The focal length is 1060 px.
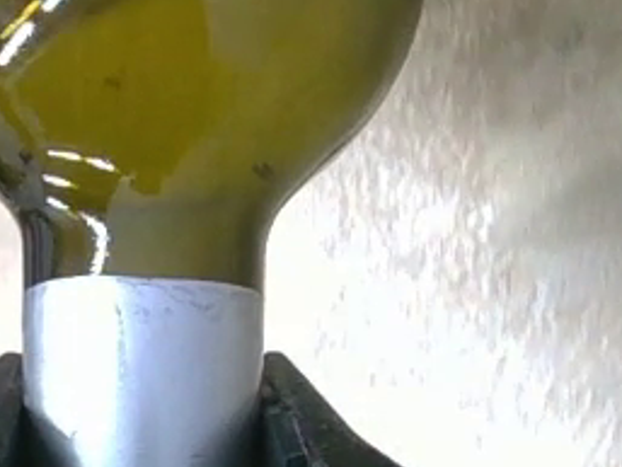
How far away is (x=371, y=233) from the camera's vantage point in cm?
20.0

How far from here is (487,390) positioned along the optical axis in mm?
186

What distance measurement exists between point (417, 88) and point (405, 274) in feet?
0.111

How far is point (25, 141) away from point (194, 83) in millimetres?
20

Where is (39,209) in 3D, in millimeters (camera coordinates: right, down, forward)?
(-31, -3, 119)

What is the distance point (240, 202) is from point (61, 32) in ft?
0.092

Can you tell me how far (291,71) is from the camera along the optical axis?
117mm

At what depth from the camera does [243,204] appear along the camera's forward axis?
0.123 m

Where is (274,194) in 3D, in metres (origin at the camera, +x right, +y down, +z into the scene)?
(-0.005, -0.005, 0.126)

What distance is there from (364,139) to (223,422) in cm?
9.7

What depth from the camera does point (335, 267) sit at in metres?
0.205

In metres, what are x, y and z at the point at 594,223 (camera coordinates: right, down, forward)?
(0.044, -0.001, 0.177)

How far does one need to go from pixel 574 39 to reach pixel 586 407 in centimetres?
6.0

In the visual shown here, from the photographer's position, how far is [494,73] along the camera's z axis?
0.187 meters

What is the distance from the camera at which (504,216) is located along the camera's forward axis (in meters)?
0.185

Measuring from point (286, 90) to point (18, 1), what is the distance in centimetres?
3.1

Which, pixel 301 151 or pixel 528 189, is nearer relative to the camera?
pixel 301 151

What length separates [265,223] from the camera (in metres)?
0.127

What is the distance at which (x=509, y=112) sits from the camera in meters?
0.186
